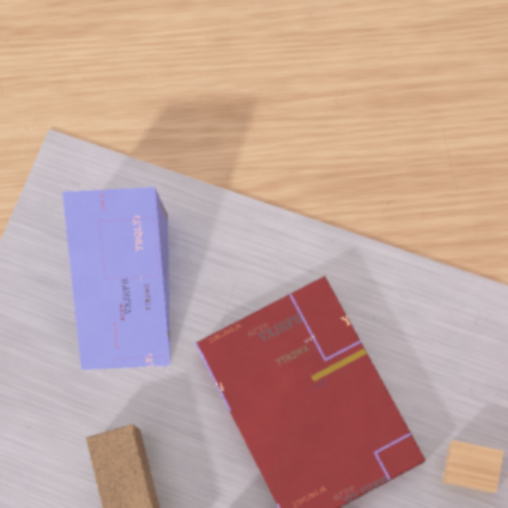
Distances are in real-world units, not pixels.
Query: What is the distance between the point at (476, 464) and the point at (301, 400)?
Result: 10.5 centimetres
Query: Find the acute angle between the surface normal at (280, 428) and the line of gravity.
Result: 0°
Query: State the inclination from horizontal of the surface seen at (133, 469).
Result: 1°
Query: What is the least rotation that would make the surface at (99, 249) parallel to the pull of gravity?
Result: 60°
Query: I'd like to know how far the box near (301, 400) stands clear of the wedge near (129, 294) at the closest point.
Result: 1.7 centimetres
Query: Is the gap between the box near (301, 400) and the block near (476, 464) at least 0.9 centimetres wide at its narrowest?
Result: Yes
